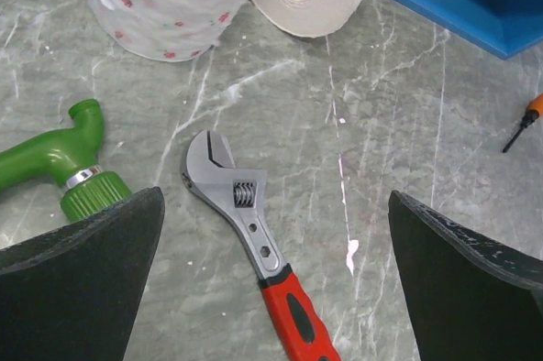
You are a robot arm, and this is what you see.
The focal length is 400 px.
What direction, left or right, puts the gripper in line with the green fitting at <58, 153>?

Left

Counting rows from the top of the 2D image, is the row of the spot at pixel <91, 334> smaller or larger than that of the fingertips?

Larger

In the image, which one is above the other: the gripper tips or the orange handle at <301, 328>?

The gripper tips

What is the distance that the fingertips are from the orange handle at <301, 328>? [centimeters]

18.9 cm

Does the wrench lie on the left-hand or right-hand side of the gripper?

Left

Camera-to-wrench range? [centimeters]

30.2 cm

